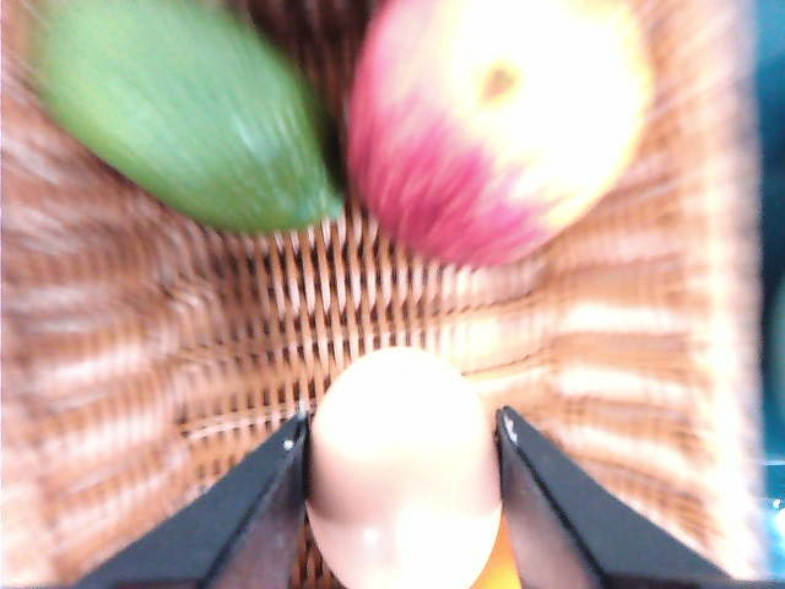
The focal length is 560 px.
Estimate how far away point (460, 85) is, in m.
0.124
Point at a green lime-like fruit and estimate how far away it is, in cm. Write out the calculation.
Location: (173, 91)
Endpoints: (140, 186), (249, 27)
Span in pixels = √((249 - 140)² + (186 - 27)²) = 193 px
Physical span ≈ 5.0 cm
Depth = focal length × physical span / span in pixels = 560 × 5.0 / 193 = 14.5 cm
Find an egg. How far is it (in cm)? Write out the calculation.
Location: (405, 503)
Endpoints: (309, 468), (498, 468)
Span in pixels = 498 - 309 = 189 px
Physical span ≈ 3.8 cm
Depth = focal length × physical span / span in pixels = 560 × 3.8 / 189 = 11.3 cm
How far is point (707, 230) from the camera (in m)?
0.149
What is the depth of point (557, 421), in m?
0.202
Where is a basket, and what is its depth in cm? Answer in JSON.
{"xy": [164, 338], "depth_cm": 18.3}
